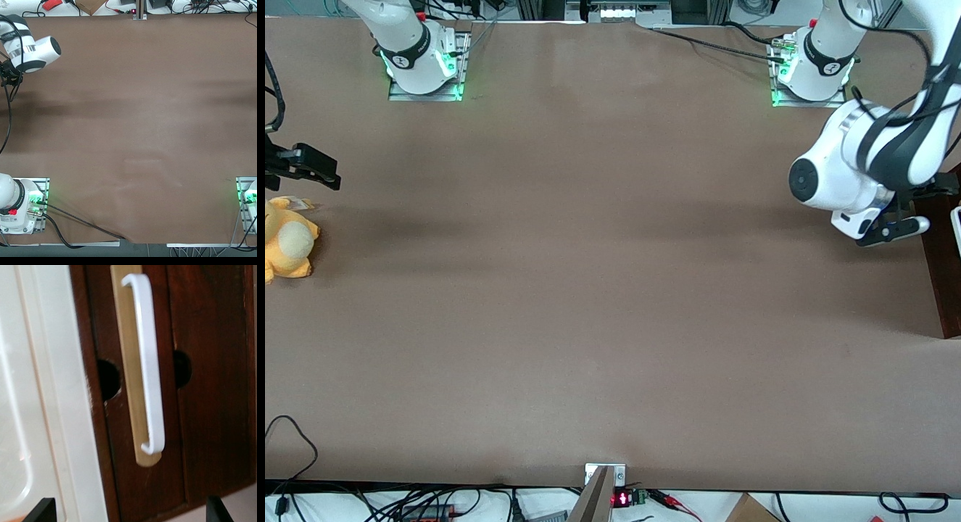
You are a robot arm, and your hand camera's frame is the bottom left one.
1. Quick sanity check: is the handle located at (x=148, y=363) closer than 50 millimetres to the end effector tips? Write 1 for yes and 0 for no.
0
